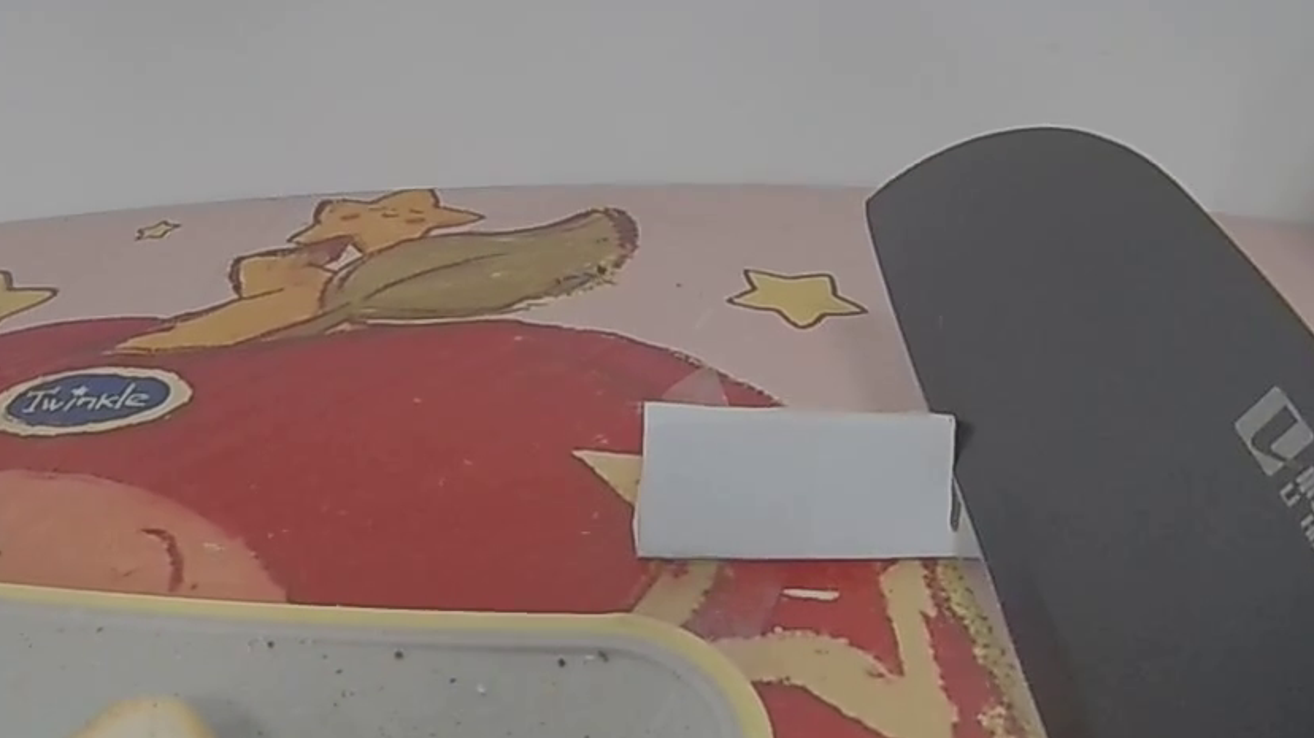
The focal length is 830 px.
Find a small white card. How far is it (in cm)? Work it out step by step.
Position in the image: (735, 481)
Opposite edges: (795, 559), (797, 410)
Size in the image = sqrt((797 - 795)**2 + (559 - 410)**2) = 149 px
True size ~ 2.8 cm
Depth = focal length * true size / size in the image = 830 * 2.8 / 149 = 15.6 cm
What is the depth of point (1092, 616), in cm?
10.8
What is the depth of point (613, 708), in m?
0.128
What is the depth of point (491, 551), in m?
0.163
